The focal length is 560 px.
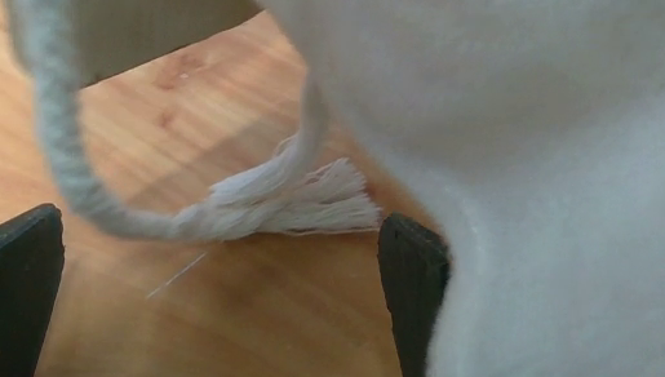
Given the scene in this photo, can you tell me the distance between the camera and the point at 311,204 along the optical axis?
0.594ft

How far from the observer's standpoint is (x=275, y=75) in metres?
0.228

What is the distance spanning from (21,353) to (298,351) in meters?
0.071

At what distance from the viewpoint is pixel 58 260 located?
135 mm

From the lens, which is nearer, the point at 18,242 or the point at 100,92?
the point at 18,242

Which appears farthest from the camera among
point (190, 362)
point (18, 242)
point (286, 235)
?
point (286, 235)

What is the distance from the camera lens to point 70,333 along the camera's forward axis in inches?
5.58

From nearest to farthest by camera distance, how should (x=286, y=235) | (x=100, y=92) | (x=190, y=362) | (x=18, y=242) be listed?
(x=18, y=242), (x=190, y=362), (x=286, y=235), (x=100, y=92)

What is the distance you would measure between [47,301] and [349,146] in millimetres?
113

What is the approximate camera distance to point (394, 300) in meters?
0.136

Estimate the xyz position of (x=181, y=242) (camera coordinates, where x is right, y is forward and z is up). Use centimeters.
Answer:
(-4.7, 16.7, -1.7)

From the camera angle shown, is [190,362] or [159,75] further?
[159,75]

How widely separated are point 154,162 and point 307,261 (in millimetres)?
63

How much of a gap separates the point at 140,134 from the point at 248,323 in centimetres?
8.1

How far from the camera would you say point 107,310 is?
0.148 meters

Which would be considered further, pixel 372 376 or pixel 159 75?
pixel 159 75

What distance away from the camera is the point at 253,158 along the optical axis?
0.196 metres

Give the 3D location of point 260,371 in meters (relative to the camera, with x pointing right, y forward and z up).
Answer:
(-0.020, 0.148, -0.048)

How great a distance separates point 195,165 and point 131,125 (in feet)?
0.100

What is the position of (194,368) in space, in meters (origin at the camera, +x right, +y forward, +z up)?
(-0.036, 0.144, -0.047)

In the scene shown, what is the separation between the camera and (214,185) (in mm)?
176

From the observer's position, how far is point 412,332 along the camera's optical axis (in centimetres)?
12.3

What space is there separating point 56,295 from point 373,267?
94mm
